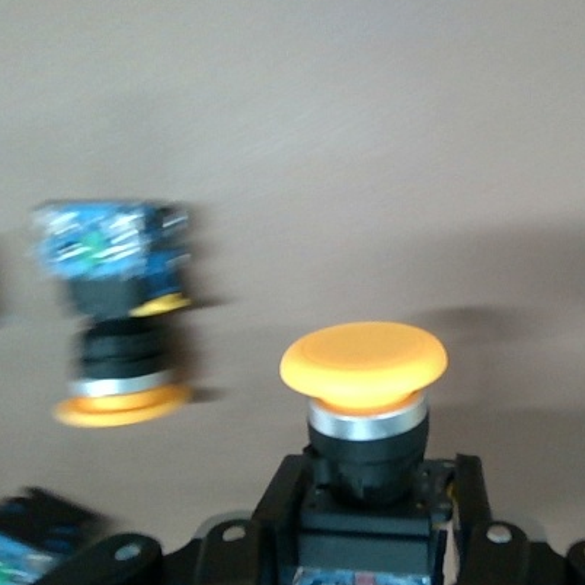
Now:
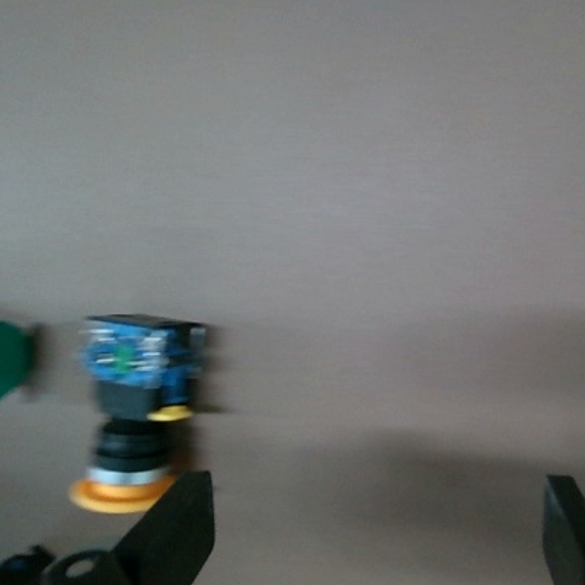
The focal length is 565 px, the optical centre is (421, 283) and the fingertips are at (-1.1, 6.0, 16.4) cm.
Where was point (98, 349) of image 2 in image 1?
[59, 242]
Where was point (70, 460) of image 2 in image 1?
[49, 382]
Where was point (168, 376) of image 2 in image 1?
[151, 261]
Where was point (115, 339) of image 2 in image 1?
[80, 225]
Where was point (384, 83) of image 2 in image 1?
out of view
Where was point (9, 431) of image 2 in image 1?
out of view
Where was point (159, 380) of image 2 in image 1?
[142, 266]
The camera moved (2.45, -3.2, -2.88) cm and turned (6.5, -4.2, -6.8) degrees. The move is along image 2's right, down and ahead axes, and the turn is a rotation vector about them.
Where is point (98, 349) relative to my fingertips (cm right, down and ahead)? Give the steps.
Same point in image 1: (59, 242)
Lens distortion: small
With the camera's turn undone = (59, 242) rotated by (-6.5, 4.2, 6.8) degrees = (120, 268)
Disparity in y = 268 - 349 = -81 px
Pixels from centre = 268 - 283 = -15 px
Depth = (focal length * move down - pixels from centre * move ahead) / disparity = (565 * (-3.2) - (-15) * (-2.88)) / (-81) = (-1808 - 43.2) / (-81) = -1851.2 / (-81) = 22.9 cm
Right of the camera ~ -13.3 cm
Down from the camera ~ 2.7 cm
Offset = (right, down, depth) - fingertips = (-13.3, 2.7, 22.9) - (-1.1, 6.0, 16.4) = (-12.2, -3.3, 6.5) cm
If I closed now, would that point be between the fingertips? no
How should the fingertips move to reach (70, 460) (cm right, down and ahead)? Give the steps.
Same point in image 1: (49, 382)
Lens distortion: small
With the camera's turn undone = (49, 382) rotated by (-6.5, 4.2, 6.8) degrees = (86, 402)
Disparity in y = 402 - 460 = -58 px
Pixels from centre = 402 - 283 = 119 px
Depth = (focal length * move down - pixels from centre * move ahead) / disparity = (565 * (-3.2) - 119 * (-2.88)) / (-58) = (-1808 - (-342.72)) / (-58) = -1465.28 / (-58) = 25.3 cm
Right of the camera ~ -15.9 cm
Down from the camera ~ 8.1 cm
Offset = (right, down, depth) - fingertips = (-15.9, 8.1, 25.3) - (-1.1, 6.0, 16.4) = (-14.8, 2.1, 8.9) cm
If I closed now, would that point be between the fingertips? no
